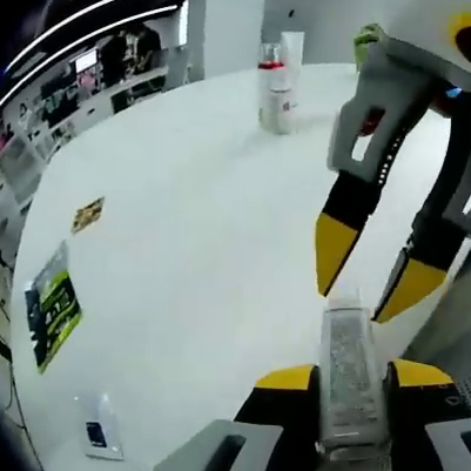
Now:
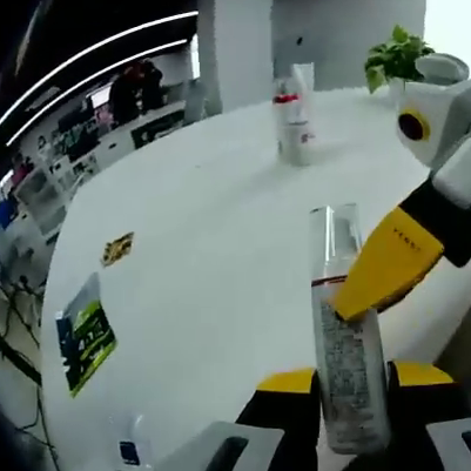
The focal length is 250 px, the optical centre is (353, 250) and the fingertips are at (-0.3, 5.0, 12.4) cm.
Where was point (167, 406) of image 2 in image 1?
[136, 385]
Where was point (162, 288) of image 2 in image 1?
[132, 257]
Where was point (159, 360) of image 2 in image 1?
[127, 334]
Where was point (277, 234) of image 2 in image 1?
[254, 202]
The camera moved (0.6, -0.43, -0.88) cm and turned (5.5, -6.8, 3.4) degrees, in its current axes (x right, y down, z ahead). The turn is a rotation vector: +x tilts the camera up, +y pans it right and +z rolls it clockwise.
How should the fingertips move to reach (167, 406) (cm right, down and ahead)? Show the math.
Match in image 1: (136, 385)
Lens distortion: too large to triangulate
Estimated depth ≈ 13.2 cm
Right of the camera ≈ -15.5 cm
Down from the camera ≈ 13.0 cm
From the fingertips = (right, down, depth) − fingertips = (-15.5, 13.0, 13.2) − (-0.3, 5.0, 12.4) = (-15.2, 8.0, 0.8) cm
Between the fingers? no
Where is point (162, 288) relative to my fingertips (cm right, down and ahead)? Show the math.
Match in image 1: (132, 257)
Lens distortion: too large to triangulate
Estimated depth ≈ 21.9 cm
Right of the camera ≈ -21.5 cm
Down from the camera ≈ 4.3 cm
From the fingertips = (right, down, depth) − fingertips = (-21.5, 4.3, 21.9) − (-0.3, 5.0, 12.4) = (-21.2, -0.7, 9.5) cm
Between the fingers? no
